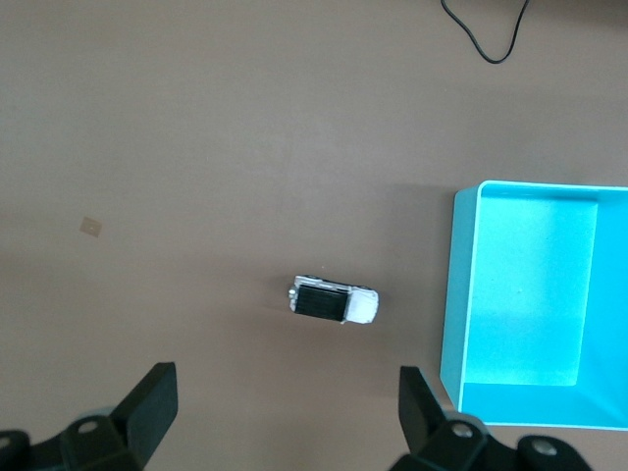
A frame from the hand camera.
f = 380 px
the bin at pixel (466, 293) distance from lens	494mm
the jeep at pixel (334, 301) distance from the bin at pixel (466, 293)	174mm
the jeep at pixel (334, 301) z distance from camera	521mm
